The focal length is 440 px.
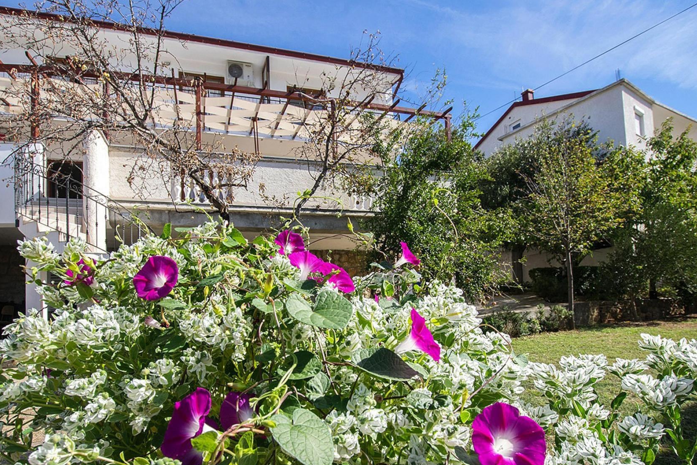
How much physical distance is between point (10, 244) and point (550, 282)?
46.5 feet

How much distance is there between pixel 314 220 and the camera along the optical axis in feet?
29.0

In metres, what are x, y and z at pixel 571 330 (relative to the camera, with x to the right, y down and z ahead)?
(4.61, 2.03, 9.23)

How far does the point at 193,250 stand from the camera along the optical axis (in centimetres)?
130

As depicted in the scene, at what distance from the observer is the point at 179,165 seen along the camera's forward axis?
514 cm

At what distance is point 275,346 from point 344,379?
0.18 m

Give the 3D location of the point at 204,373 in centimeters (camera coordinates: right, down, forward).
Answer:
(-33, 32, 99)

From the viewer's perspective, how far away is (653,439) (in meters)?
1.04

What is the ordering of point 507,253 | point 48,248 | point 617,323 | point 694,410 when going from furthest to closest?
1. point 507,253
2. point 617,323
3. point 694,410
4. point 48,248

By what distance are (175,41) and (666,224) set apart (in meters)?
13.5

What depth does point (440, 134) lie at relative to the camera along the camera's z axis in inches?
300

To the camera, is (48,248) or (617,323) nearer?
(48,248)

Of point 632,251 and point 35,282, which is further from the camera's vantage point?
point 632,251

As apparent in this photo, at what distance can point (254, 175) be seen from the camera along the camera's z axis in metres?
8.81

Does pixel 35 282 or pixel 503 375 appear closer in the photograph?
pixel 503 375

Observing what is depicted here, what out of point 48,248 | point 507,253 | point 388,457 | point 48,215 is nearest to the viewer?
point 388,457

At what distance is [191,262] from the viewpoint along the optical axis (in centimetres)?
130

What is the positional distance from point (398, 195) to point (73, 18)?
5073 millimetres

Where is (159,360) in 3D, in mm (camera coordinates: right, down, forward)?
(-406, 273, 915)

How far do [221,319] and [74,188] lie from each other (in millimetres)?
7895

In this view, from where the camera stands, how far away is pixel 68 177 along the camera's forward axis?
19.6ft

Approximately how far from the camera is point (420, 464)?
0.84m

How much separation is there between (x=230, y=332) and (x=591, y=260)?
17205mm
